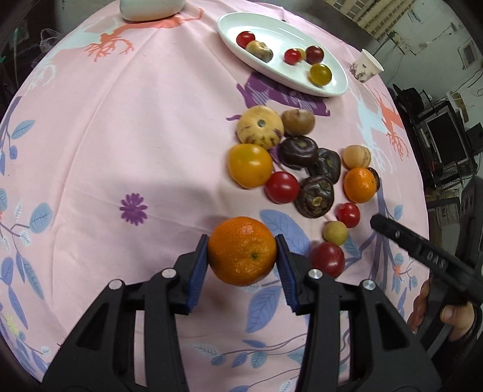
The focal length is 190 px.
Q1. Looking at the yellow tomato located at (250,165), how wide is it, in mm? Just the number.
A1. 41

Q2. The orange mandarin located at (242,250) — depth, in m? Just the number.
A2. 0.098

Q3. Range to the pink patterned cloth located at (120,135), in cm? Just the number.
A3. 14.7

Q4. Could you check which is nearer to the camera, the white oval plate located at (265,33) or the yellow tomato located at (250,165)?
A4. yellow tomato

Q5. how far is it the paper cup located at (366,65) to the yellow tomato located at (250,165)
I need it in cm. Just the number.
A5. 41.9

